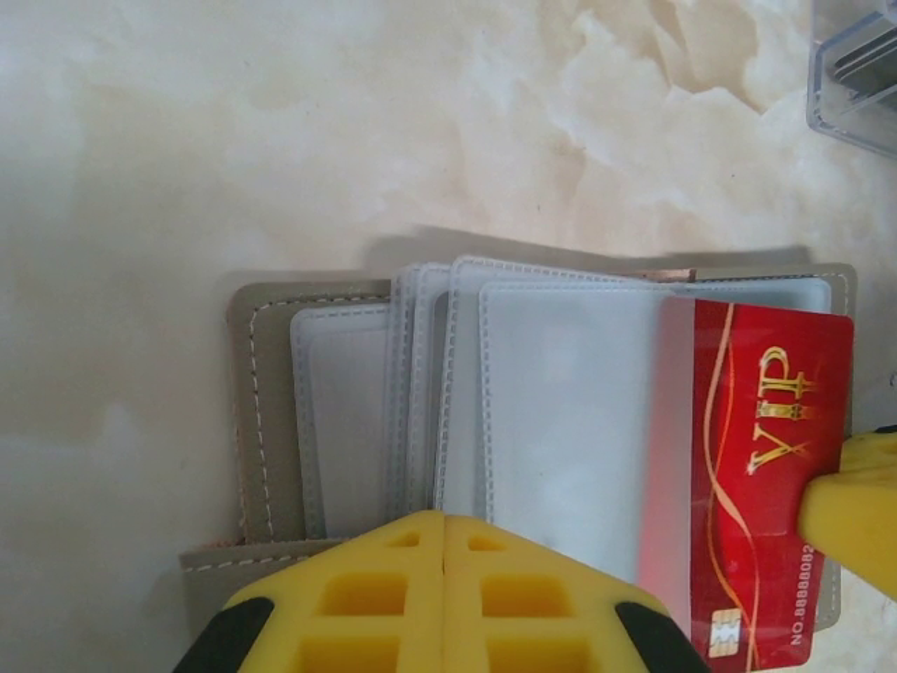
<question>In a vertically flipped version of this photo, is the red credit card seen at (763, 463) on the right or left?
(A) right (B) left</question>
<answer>A</answer>
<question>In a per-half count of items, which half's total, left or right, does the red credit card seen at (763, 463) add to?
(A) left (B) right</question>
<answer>B</answer>
